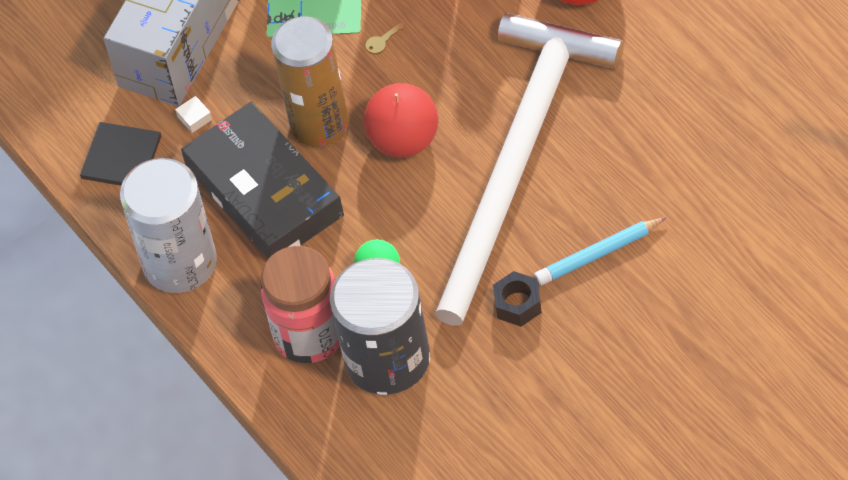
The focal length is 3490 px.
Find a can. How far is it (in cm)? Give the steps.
Location: (380, 326)
Endpoints: (338, 335), (423, 317)
Apparent size = sqrt((423 - 338)**2 + (335 - 317)**2) = 87 px
Physical size ~ 7.2 cm
Distance = focal length * physical size / apparent size = 3490 * 7.2 / 87 = 288.8 cm
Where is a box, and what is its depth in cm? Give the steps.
Location: (262, 181)
Endpoints: (213, 127), (312, 237)
Apparent size = sqrt((312 - 213)**2 + (237 - 127)**2) = 148 px
Physical size ~ 13.7 cm
Distance = focal length * physical size / apparent size = 3490 * 13.7 / 148 = 323.1 cm
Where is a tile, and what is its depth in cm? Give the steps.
Location: (118, 152)
Endpoints: (89, 150), (147, 160)
Apparent size = sqrt((147 - 89)**2 + (160 - 150)**2) = 59 px
Physical size ~ 5.4 cm
Distance = focal length * physical size / apparent size = 3490 * 5.4 / 59 = 319.4 cm
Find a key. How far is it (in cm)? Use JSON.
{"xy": [381, 41], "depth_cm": 315.4}
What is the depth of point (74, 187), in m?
3.106
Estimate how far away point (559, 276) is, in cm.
300.2
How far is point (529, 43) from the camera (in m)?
3.120
